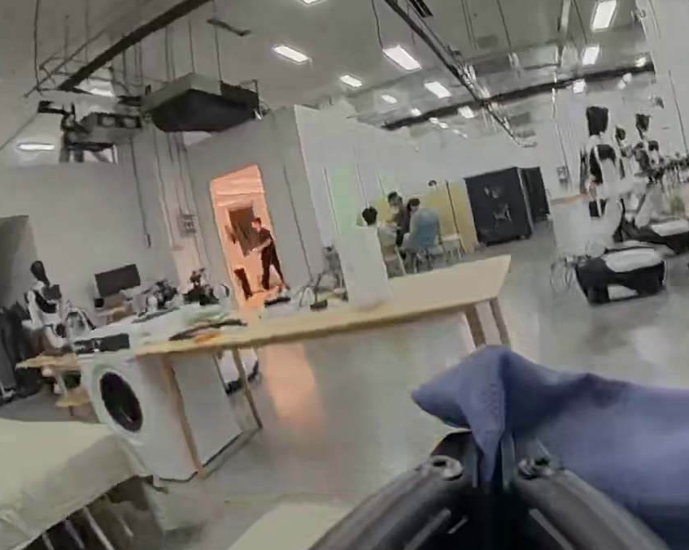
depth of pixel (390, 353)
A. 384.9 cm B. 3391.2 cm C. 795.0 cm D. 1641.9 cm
A.
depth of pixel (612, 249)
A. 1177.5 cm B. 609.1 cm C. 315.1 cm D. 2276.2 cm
C.
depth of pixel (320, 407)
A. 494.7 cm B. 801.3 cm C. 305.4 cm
C.
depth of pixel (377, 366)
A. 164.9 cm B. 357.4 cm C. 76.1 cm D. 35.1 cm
B.
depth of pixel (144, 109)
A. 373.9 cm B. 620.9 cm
B.
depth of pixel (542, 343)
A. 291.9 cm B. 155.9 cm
A.
